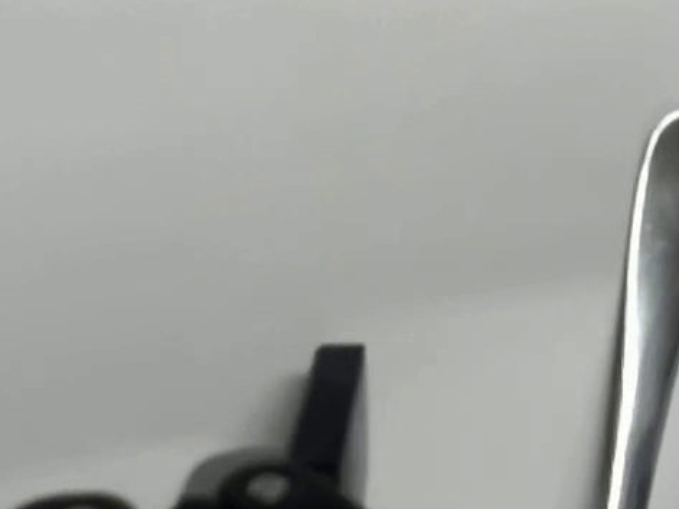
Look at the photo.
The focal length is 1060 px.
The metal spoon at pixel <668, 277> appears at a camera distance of 18 cm.
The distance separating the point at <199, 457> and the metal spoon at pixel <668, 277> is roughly 9 cm.
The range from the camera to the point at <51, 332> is 16 cm.
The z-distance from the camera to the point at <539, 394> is 18 cm.
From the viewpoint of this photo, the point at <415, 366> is 17 cm away.
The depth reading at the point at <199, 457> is 16 cm.
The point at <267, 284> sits 17 cm from the camera.
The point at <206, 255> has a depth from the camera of 16 cm.
